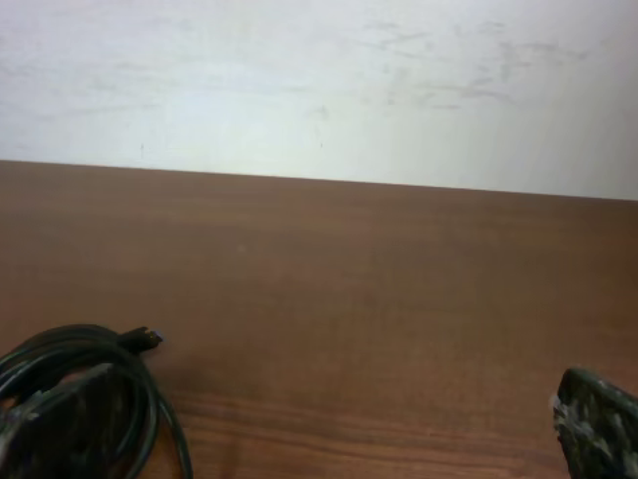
how far away is pixel (356,88) from the camera in this shot
Roughly is fine.
56 centimetres

Give me the direct distance from pixel (143,39) to pixel (464,409). Roughly is fine.
57 centimetres

Estimate how far pixel (523,295) lies from pixel (128,307) in the physical scene. Roughly is fine.
36 centimetres

Please determine how far apart pixel (356,88) and pixel (87,189) are. Roughly is fine.
38 centimetres

Depth estimate for pixel (523,295), please. Roughly is fine.
40 centimetres

Looking at this photo, what's the depth of pixel (464,409)? Roughly is fine.
29 centimetres

What's the depth to pixel (143,39)? Roughly is fine.
57 centimetres

What distance is pixel (87,189) from the camera at? Roughly is fine.
60 centimetres

